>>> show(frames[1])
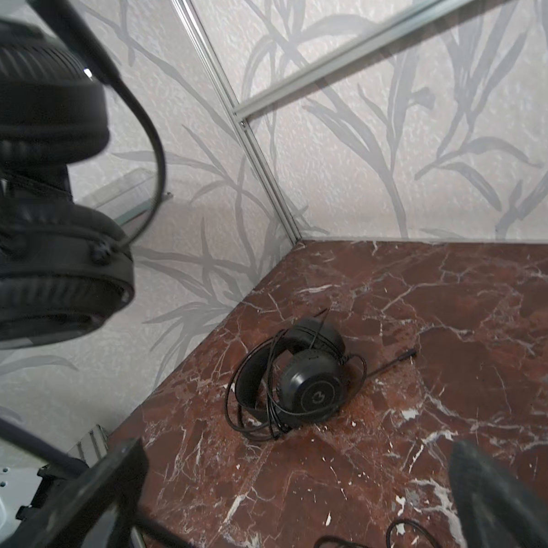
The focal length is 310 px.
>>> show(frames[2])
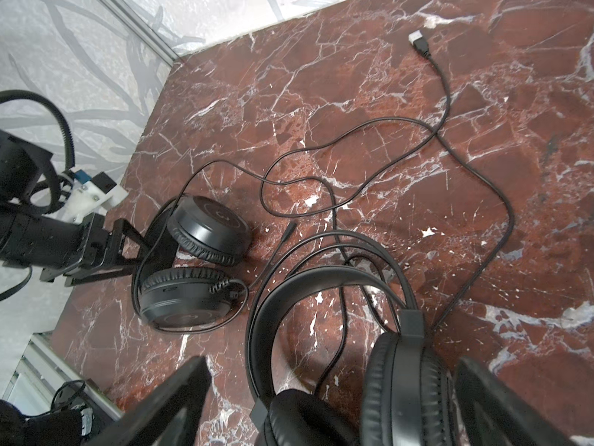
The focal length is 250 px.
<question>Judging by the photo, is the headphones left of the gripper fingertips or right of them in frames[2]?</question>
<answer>right</answer>
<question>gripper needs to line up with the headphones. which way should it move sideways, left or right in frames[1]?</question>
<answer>left</answer>
